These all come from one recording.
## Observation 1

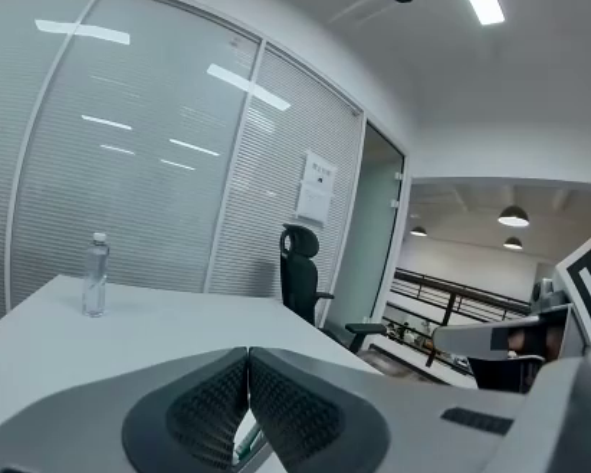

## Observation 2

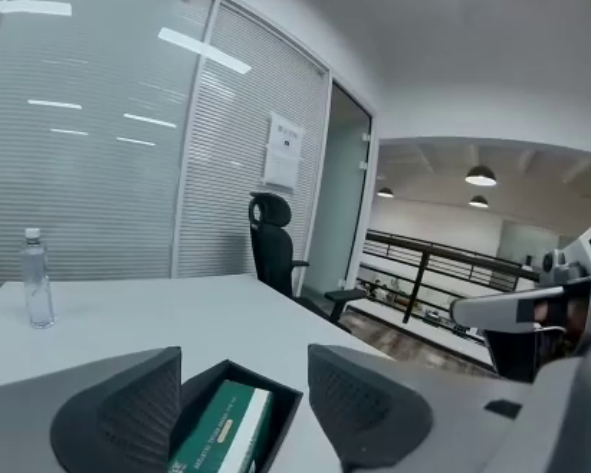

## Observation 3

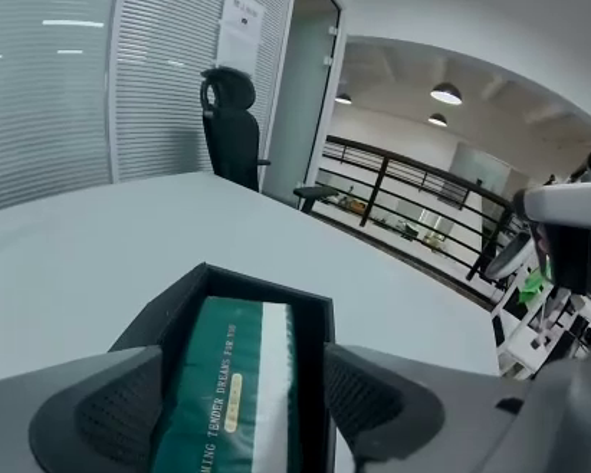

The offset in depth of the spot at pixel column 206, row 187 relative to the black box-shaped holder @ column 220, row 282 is 45 centimetres.
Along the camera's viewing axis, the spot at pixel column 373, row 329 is 30 centimetres out.
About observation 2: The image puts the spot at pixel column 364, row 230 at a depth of 257 centimetres.
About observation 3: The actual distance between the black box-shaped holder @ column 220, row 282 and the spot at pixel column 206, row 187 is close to 54 centimetres.
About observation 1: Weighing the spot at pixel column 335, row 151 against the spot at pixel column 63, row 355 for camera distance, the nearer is the spot at pixel column 63, row 355.
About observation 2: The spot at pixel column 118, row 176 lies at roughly 75 centimetres from the camera.
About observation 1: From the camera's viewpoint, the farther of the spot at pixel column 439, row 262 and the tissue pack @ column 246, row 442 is the spot at pixel column 439, row 262.
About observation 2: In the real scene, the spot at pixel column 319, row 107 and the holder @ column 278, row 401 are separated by 194 centimetres, point to point.
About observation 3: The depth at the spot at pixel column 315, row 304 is 19 centimetres.
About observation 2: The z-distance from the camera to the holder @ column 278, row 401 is 26 centimetres.
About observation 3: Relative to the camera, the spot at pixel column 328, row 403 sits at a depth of 8 centimetres.
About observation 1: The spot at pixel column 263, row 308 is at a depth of 91 centimetres.
